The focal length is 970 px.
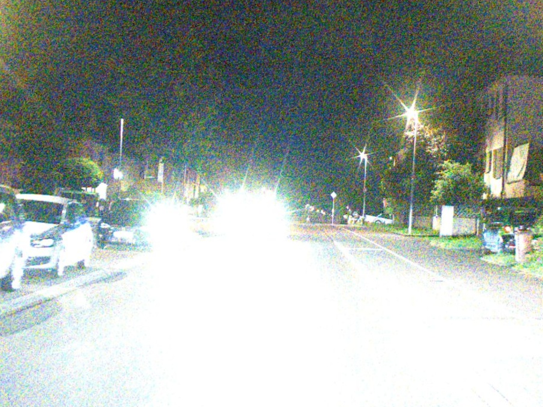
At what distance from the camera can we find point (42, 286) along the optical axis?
16.9m

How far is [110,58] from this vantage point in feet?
124

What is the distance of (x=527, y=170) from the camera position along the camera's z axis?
4337 cm

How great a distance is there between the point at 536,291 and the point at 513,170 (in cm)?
2856

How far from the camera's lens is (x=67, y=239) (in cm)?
1849

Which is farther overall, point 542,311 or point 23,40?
point 23,40

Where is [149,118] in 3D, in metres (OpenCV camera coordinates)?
(-4.70, -3.14, 37.83)

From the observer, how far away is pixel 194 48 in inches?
1481

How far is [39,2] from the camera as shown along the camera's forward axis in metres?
40.2

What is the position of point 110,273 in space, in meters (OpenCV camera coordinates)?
(-3.34, 1.38, 20.42)

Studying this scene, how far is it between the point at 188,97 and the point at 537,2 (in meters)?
22.0

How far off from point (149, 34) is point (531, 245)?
20.1 meters

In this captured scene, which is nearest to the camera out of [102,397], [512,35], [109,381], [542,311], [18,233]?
[102,397]

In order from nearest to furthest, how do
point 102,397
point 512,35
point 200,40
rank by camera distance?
point 102,397, point 200,40, point 512,35

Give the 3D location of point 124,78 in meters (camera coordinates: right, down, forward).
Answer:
(-5.76, -4.68, 38.53)

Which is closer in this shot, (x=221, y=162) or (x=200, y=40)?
(x=200, y=40)

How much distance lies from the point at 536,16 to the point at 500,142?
726 cm

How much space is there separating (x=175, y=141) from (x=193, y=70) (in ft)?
13.7

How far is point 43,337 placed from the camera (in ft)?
35.3

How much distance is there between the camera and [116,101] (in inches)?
1539

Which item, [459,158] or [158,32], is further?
[459,158]

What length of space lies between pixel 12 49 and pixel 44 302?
2557cm

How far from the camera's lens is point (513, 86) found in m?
46.6
